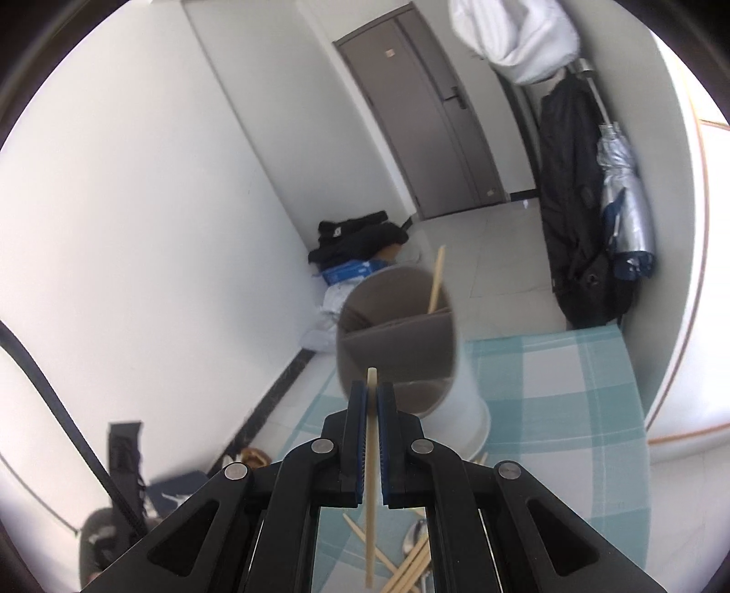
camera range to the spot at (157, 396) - 75 centimeters.
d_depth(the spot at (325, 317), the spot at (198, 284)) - 48 centimeters.
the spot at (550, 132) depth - 29 centimeters.
